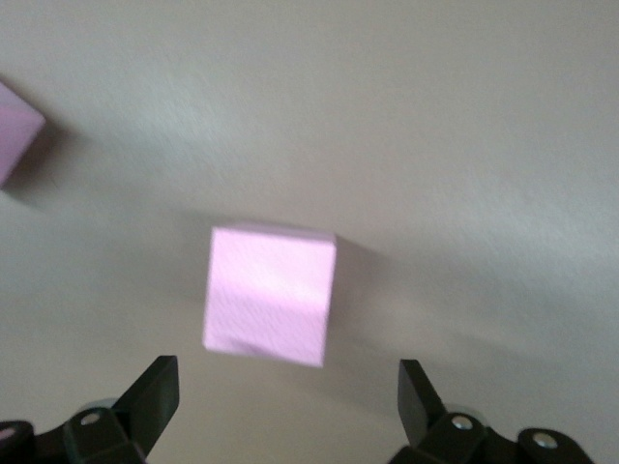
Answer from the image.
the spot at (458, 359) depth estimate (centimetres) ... 24
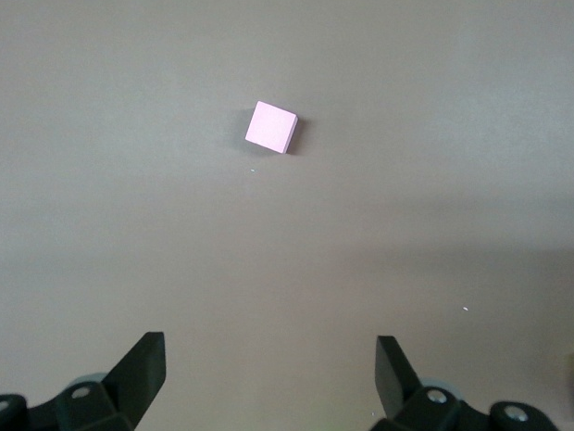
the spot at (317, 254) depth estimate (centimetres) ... 62
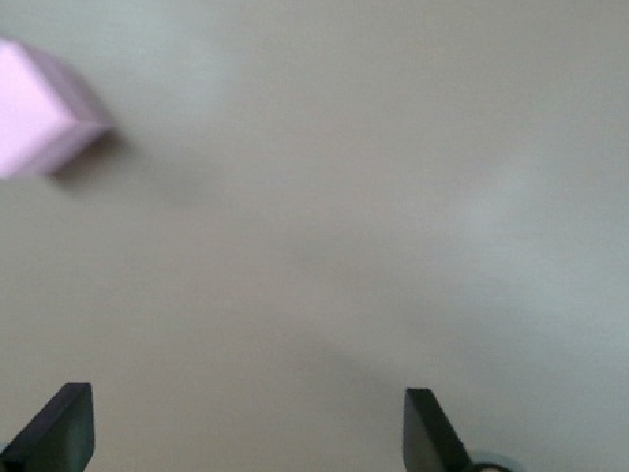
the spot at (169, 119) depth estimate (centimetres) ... 36
